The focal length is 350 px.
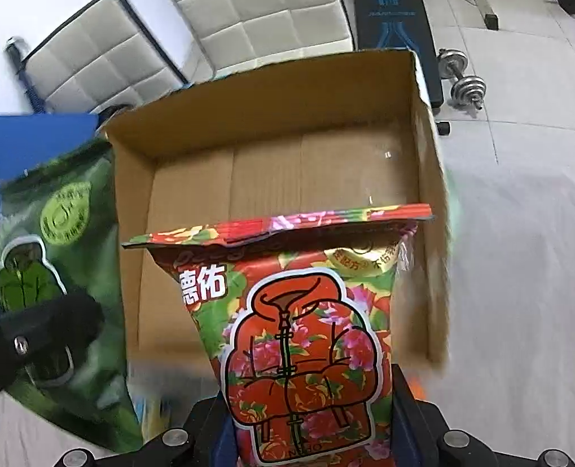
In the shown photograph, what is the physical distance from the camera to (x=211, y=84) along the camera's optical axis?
11.23 inches

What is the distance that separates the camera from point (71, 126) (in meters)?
0.803

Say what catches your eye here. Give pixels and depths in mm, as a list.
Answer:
- red floral soft pack (300, 350): 79 mm

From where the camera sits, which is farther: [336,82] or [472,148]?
[472,148]

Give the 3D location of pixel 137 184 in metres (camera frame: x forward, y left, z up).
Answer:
(0.382, 0.176, 0.061)

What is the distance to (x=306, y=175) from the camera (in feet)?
1.060

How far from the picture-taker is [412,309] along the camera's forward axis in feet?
0.815

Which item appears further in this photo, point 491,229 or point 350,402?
point 491,229

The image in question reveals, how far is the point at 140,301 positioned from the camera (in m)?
0.355

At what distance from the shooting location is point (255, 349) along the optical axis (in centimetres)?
8.0

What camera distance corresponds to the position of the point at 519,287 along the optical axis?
23.8cm

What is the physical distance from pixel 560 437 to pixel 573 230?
185mm

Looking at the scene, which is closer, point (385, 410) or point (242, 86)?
point (385, 410)

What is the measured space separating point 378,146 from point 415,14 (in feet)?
3.881

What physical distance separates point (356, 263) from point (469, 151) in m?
1.161

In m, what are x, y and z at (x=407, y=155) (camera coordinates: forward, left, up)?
(0.291, -0.105, 0.071)

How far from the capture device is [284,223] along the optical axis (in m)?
0.080

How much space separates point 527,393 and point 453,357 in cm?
7.5
